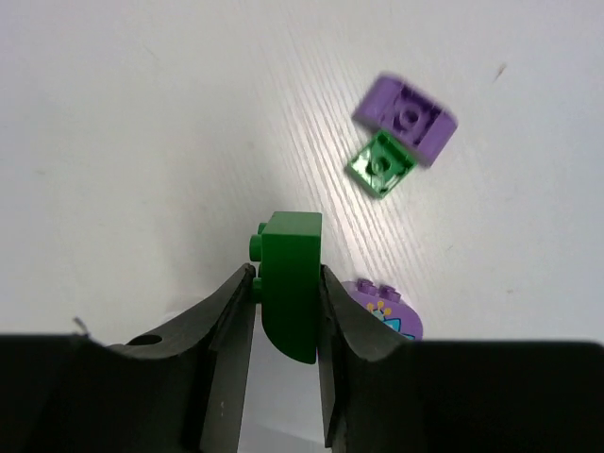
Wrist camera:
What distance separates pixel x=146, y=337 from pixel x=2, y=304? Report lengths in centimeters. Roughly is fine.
27 cm

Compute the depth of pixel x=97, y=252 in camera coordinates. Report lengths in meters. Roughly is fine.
0.26 m

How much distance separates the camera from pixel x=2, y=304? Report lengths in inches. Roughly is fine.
11 in

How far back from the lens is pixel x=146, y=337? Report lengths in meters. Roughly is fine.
0.08 m

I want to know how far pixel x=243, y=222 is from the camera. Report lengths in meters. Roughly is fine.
0.26 m

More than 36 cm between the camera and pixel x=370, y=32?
No

